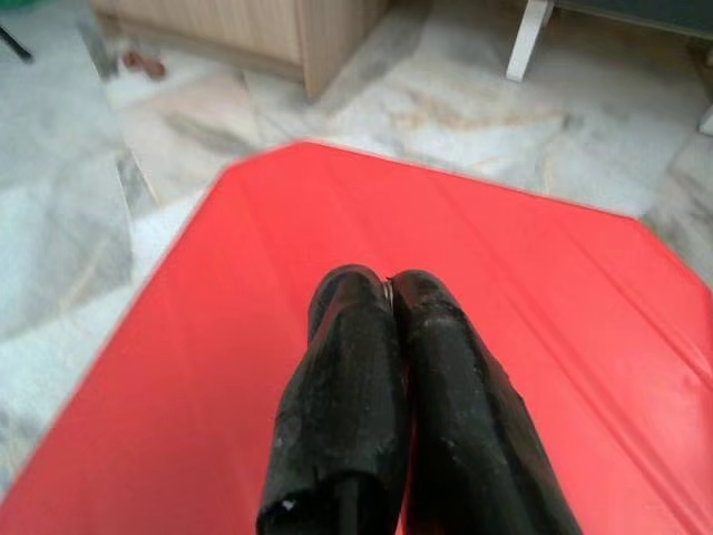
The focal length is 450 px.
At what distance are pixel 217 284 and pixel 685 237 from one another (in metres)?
0.83

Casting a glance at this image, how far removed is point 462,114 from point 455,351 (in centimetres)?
91.9

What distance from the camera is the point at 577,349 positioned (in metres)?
0.20

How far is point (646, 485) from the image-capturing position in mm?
170

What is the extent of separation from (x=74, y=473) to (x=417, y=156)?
762 mm

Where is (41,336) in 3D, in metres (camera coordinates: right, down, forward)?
(-0.470, 0.102, 0.665)

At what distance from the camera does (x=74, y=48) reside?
102.3cm

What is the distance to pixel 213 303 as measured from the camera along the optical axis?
21.4cm

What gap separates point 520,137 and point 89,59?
37.73 inches

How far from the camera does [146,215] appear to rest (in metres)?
0.78

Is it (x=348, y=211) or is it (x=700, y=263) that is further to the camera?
(x=700, y=263)

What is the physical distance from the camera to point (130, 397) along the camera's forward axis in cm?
19.1

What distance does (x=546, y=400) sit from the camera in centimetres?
18.7

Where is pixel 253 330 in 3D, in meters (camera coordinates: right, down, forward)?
(-0.047, 0.029, 0.207)

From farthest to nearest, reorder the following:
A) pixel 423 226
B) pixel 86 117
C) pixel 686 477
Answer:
pixel 86 117 > pixel 423 226 > pixel 686 477

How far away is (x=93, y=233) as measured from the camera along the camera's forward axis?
0.76 meters

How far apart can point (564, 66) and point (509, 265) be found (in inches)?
37.72

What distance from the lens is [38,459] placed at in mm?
178

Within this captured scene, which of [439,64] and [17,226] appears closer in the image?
[17,226]

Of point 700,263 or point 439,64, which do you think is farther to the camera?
point 439,64

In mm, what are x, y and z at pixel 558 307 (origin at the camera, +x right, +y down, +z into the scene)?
(95, 19, 210)

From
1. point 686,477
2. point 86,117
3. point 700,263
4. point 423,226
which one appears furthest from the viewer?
point 86,117

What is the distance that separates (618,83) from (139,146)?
1.00 metres
